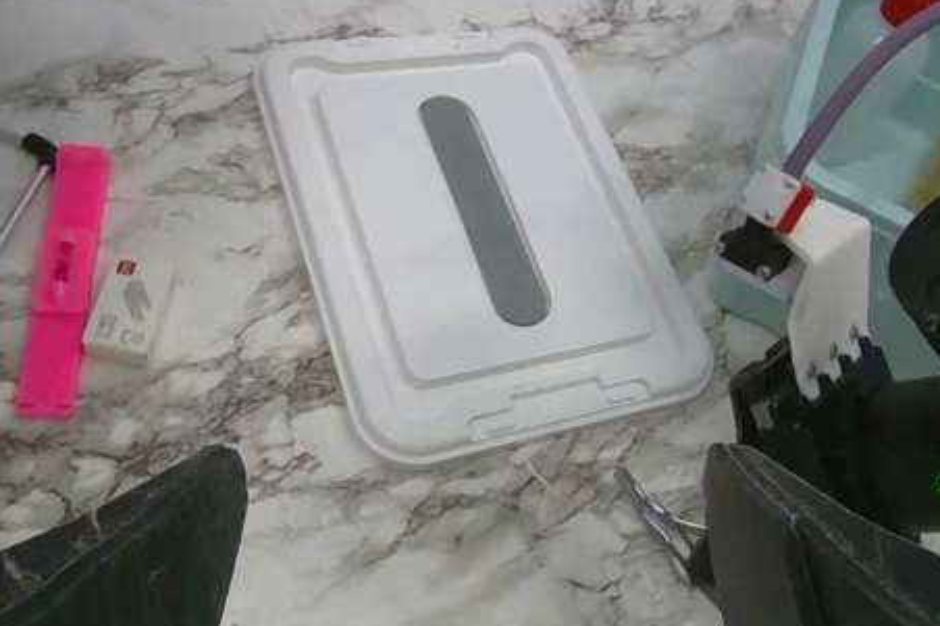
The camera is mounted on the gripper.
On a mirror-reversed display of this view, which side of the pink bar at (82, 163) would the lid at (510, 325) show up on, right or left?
Left

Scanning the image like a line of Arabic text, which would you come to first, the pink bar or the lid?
The lid

